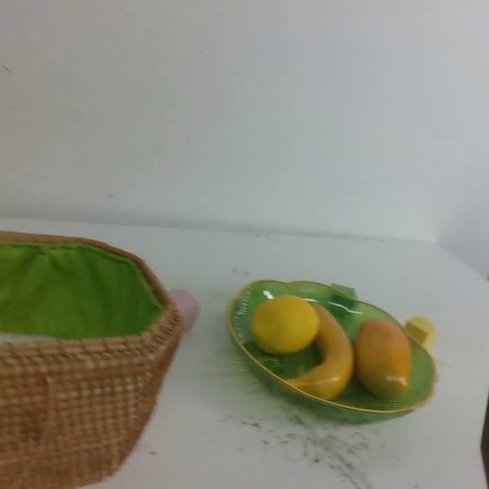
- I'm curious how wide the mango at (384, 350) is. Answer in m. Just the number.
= 0.058
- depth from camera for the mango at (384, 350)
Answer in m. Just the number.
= 0.634
